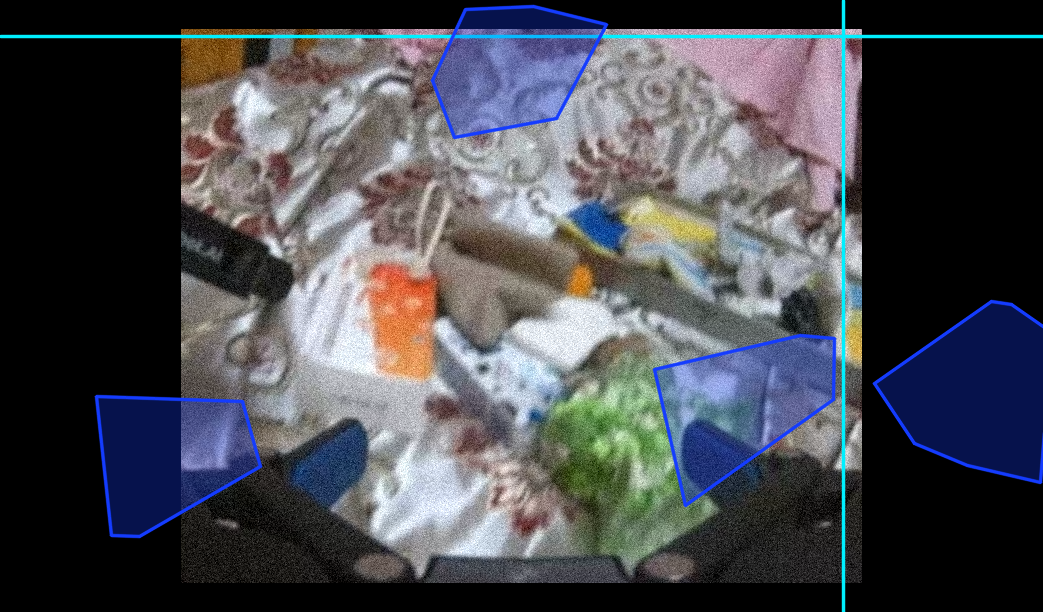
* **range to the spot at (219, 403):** 8.8 inches
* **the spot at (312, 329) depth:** 10.4 inches
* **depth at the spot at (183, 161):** 12.6 inches
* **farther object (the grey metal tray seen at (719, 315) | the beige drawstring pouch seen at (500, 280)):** the grey metal tray
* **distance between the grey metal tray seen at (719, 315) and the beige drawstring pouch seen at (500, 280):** 7.9 inches
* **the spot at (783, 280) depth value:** 16.1 inches
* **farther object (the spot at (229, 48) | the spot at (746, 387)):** the spot at (229, 48)
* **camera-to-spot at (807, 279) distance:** 16.4 inches
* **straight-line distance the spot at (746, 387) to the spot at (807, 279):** 5.4 inches
